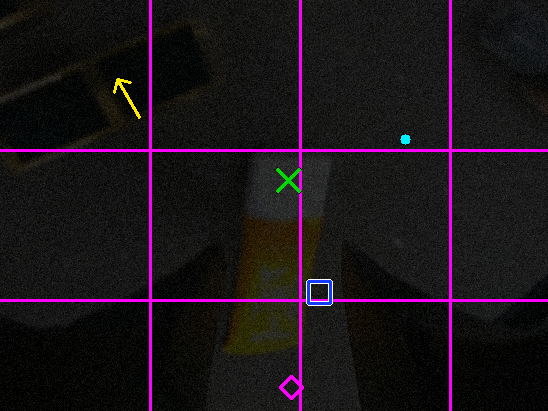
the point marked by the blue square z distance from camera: 20.3cm
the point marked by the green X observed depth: 15.6cm
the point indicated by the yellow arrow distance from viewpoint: 11.5cm
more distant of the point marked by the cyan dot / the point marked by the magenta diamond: the point marked by the magenta diamond
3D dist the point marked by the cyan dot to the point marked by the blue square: 9.4cm
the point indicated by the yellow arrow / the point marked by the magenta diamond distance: 20.4cm
